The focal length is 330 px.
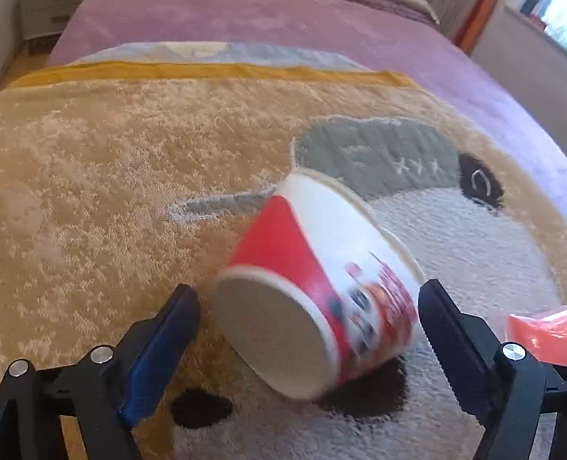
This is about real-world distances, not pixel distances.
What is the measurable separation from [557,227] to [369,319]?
0.255 meters

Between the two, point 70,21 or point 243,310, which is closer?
point 243,310

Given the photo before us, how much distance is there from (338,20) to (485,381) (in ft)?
3.799

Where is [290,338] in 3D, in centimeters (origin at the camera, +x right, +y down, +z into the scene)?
(0.2, 3.3, 9.5)

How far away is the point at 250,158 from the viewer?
0.167 meters

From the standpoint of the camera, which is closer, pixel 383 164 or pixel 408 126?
pixel 383 164

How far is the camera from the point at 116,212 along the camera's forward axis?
0.129 m

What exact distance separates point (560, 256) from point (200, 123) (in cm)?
29.2

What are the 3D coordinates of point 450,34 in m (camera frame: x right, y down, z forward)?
(1.196, -1.409, 1.827)

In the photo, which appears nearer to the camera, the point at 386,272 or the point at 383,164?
the point at 386,272

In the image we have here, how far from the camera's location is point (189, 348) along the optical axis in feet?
0.370

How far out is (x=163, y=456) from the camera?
8.8cm

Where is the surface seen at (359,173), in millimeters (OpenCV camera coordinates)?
(44, -33, 184)

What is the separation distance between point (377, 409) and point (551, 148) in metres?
1.332

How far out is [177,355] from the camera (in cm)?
9.4

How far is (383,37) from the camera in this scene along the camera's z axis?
3.174ft

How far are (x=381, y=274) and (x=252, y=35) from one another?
770mm

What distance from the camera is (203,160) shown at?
157 millimetres

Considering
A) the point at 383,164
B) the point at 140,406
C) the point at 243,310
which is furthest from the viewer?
the point at 383,164

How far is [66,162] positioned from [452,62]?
1396mm

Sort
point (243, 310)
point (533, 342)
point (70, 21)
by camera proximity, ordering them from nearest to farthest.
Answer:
point (243, 310) < point (533, 342) < point (70, 21)

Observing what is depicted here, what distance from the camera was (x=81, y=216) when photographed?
0.399 feet

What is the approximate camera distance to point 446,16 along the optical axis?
5.951ft
